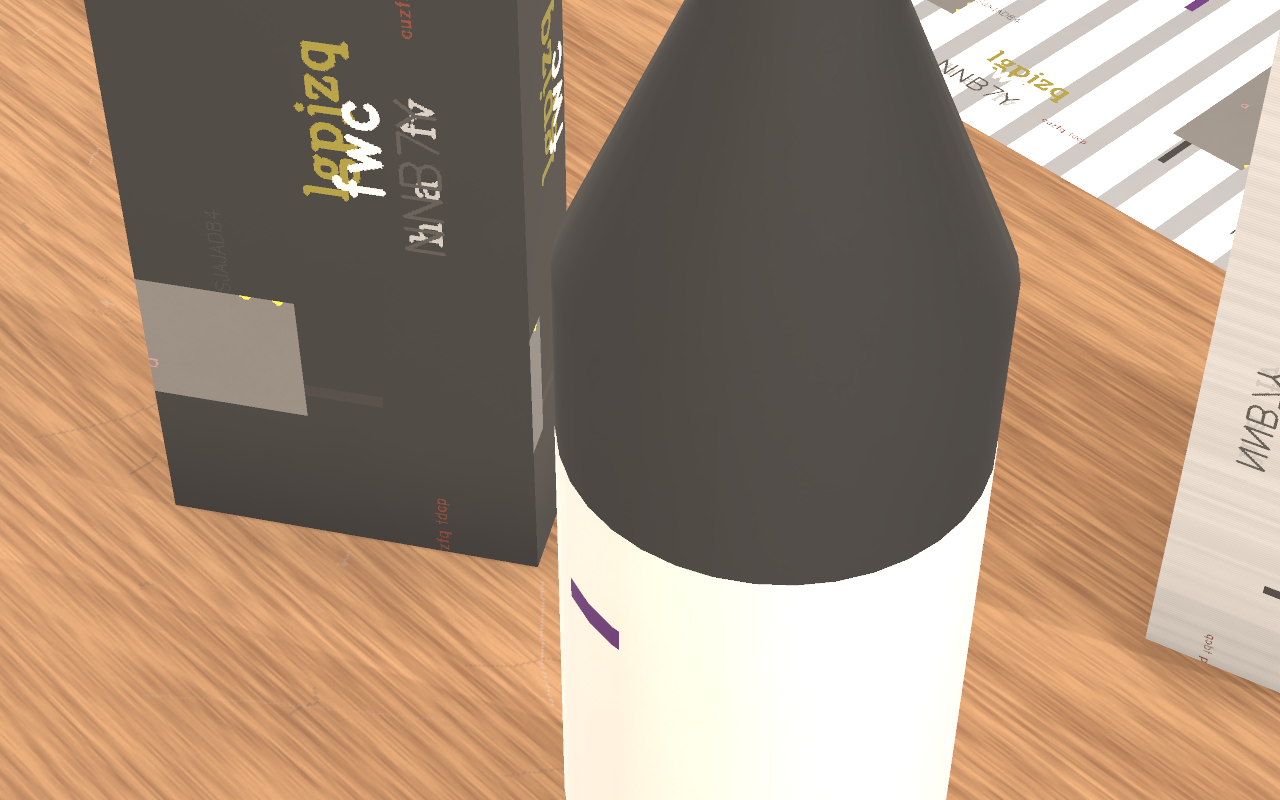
how far away is the spot at <785, 708> from the spot at <1157, 616>
Report lengths in cm. The Euclidean distance from the spot at <1157, 616> to the spot at <785, 708> measures 18.9 centimeters.
Has the spot at <578, 5> got more than 150 centimeters of space between it and the camera? no
Estimate depth: the spot at <243, 201>. Report lengths in cm. The range from the camera to the spot at <243, 201> is 53.6 centimeters.
Straight-line distance, the spot at <1246, 370> to the spot at <686, 766>? Report lengths in cm. Taking depth into account, the spot at <1246, 370> and the spot at <686, 766> are 16.5 centimeters apart.
the depth at the spot at <785, 708>? Report lengths in cm. In camera coordinates, the spot at <785, 708> has a depth of 41.1 centimeters.
Camera distance of the spot at <1157, 616>? Report lengths in cm. The camera depth at the spot at <1157, 616> is 57.3 centimeters.
Work out how far the spot at <1246, 370> is from the camera's viewpoint. Report lengths in cm. The camera sees the spot at <1246, 370> at a depth of 51.5 centimeters.
